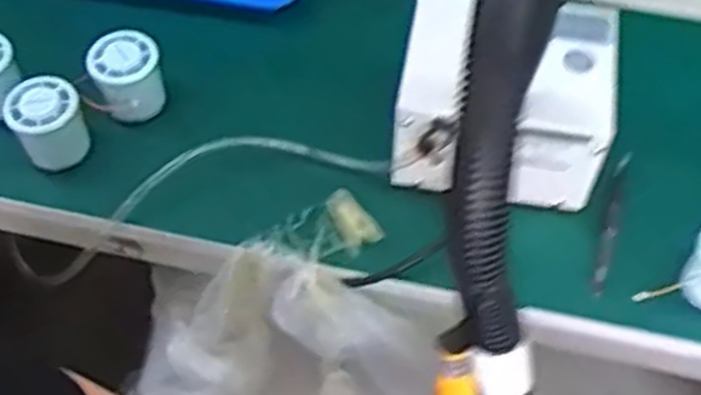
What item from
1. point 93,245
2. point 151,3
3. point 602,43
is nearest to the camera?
point 602,43

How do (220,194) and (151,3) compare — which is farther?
(151,3)

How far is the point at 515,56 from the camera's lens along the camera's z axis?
0.344 m

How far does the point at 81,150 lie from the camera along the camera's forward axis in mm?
713

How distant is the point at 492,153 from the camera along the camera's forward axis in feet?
1.159

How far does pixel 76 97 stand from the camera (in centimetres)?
70.0

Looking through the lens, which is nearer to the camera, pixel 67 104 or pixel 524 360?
pixel 524 360

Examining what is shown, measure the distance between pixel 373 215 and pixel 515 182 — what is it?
0.127 m

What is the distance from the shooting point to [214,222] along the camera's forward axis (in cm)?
71.4

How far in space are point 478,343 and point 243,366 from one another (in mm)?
386

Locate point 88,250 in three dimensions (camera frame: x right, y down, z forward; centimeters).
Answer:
(-22.6, 4.6, 73.4)

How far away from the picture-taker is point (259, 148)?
0.701m

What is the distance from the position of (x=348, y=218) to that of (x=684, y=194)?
0.273m

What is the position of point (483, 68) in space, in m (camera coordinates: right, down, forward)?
(0.054, -0.052, 0.345)

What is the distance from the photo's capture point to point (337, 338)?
2.294 feet

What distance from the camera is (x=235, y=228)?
71.8 centimetres

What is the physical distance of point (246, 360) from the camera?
2.401 feet

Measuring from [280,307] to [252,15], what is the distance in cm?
31.7

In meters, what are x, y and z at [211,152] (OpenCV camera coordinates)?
(-0.114, -0.037, 0.697)

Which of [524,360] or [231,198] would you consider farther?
[231,198]

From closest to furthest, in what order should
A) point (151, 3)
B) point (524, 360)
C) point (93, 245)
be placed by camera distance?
1. point (524, 360)
2. point (93, 245)
3. point (151, 3)

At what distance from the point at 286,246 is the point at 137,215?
0.129 meters

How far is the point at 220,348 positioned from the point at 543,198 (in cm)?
29.4
